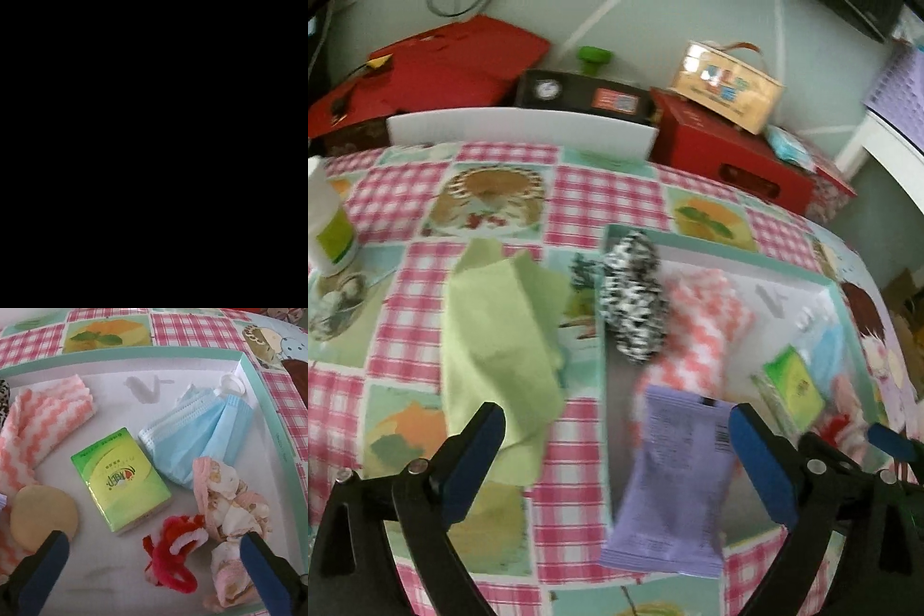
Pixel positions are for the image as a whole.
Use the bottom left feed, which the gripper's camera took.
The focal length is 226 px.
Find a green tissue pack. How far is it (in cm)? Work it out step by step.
Position in the image: (121, 480)
Edges: (91, 496), (150, 462)
Size in the image = √((150 - 91)² + (496 - 462)²) = 68 px
Real size ≈ 4.5 cm
Distance from the camera = focal length × real size / size in the image = 226 × 4.5 / 68 = 15.0 cm
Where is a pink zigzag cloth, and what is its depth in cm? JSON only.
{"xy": [38, 427], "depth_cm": 16.6}
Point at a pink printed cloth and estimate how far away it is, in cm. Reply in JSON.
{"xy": [233, 515], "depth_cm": 12.5}
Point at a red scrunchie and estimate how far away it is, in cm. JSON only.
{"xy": [174, 553], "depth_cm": 12.3}
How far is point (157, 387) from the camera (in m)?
0.213
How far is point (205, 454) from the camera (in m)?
0.158
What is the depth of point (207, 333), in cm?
26.1
